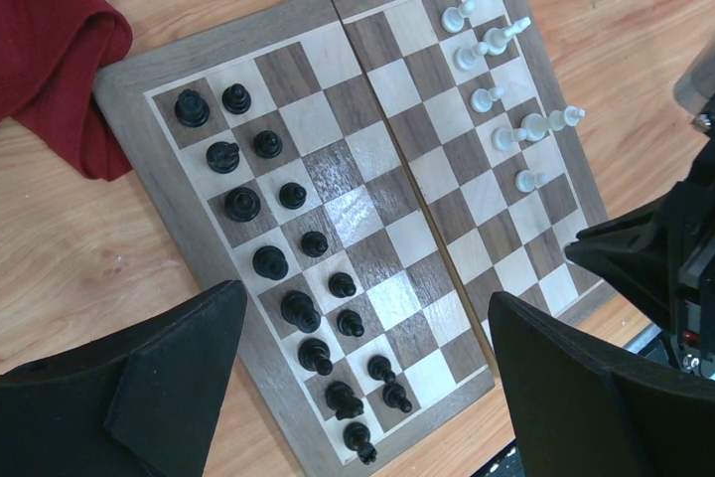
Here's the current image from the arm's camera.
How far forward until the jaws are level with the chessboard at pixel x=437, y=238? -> about 4 in
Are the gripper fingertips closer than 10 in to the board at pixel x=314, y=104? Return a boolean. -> true
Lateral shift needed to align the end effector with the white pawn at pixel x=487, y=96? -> right: 3 in
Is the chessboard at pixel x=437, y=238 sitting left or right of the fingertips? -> right
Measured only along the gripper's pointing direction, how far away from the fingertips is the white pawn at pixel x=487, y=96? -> about 7 in
